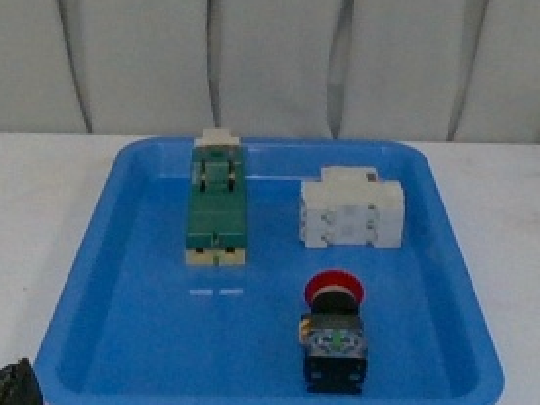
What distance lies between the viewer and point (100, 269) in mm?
525

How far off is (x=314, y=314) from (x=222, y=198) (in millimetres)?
149

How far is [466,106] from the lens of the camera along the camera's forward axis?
2.389ft

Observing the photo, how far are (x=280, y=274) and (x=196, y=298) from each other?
6.5 cm

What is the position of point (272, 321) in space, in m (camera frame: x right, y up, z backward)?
(0.002, -0.079, -0.515)

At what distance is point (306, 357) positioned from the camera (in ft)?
1.478

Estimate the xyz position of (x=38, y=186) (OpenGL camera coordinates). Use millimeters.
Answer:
(-197, 13, -665)

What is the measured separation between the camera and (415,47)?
0.686 m

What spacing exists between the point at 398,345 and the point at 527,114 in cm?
33.2

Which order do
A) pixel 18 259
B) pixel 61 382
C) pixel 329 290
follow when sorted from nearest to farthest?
1. pixel 61 382
2. pixel 329 290
3. pixel 18 259

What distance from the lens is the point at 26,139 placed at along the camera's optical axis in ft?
2.418

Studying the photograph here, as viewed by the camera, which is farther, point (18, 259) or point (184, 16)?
point (184, 16)

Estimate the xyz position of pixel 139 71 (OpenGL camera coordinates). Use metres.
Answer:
(-0.117, 0.118, -0.703)

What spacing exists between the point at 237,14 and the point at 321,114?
0.123 metres

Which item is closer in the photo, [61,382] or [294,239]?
[61,382]

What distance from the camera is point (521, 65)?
2.301ft

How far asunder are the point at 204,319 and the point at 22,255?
157mm

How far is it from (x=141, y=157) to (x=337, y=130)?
19.3cm

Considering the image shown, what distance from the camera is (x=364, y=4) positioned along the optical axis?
2.166ft

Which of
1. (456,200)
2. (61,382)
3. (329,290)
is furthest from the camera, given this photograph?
(456,200)

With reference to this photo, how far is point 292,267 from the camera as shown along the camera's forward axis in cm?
56.8

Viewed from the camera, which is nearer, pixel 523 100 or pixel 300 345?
pixel 300 345

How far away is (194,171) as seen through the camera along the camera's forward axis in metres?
0.611
